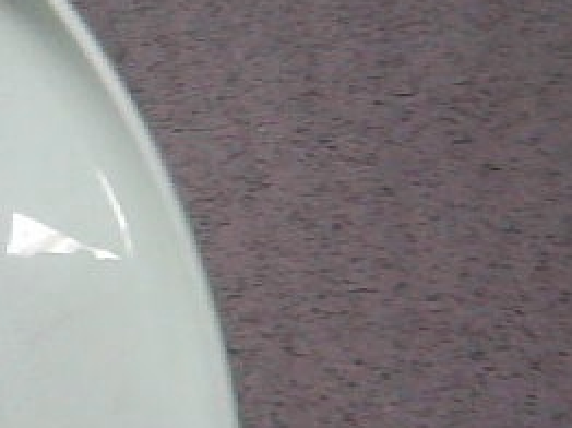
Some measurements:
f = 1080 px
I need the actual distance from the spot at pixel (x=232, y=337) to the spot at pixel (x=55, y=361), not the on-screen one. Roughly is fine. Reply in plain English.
The distance separating the spot at pixel (x=232, y=337) and the spot at pixel (x=55, y=361) is roughly 28 cm.
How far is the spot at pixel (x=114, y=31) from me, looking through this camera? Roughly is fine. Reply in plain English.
The spot at pixel (x=114, y=31) sits 57 cm from the camera.
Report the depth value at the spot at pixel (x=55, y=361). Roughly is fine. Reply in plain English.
From the lens, the spot at pixel (x=55, y=361) is about 15 cm away.
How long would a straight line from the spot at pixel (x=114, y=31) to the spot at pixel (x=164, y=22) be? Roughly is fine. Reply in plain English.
The distance separating the spot at pixel (x=114, y=31) and the spot at pixel (x=164, y=22) is roughly 3 cm.
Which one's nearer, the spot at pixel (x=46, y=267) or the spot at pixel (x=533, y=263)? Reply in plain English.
Between the spot at pixel (x=46, y=267) and the spot at pixel (x=533, y=263), the one more in the foreground is the spot at pixel (x=46, y=267).
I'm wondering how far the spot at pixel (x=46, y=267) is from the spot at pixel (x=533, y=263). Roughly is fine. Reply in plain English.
From the spot at pixel (x=533, y=263) to the spot at pixel (x=46, y=267) it is 31 cm.
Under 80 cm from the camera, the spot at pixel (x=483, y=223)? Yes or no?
Yes
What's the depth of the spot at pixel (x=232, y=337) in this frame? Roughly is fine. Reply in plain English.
As far as I can tell, the spot at pixel (x=232, y=337) is 43 cm from the camera.
